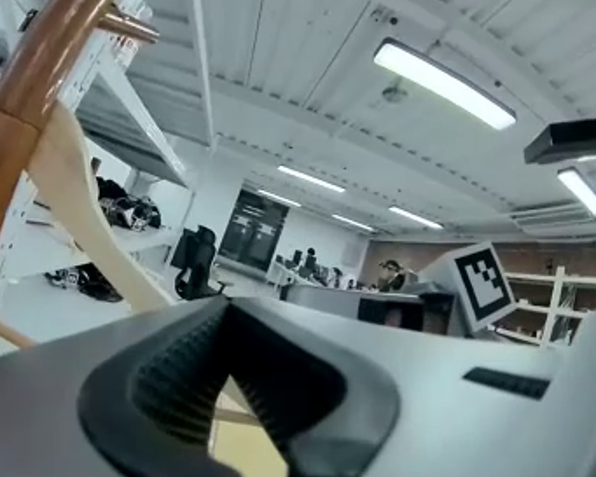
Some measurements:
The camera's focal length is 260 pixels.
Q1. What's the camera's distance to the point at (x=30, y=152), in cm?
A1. about 9.0 cm

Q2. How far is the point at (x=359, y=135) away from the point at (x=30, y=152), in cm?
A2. about 364.8 cm

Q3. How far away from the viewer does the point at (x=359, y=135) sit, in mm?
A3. about 3360 mm

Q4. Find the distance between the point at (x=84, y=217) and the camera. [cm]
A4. about 12.0 cm

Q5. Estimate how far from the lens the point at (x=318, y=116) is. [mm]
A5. about 3211 mm

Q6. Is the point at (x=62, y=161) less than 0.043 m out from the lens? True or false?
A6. false

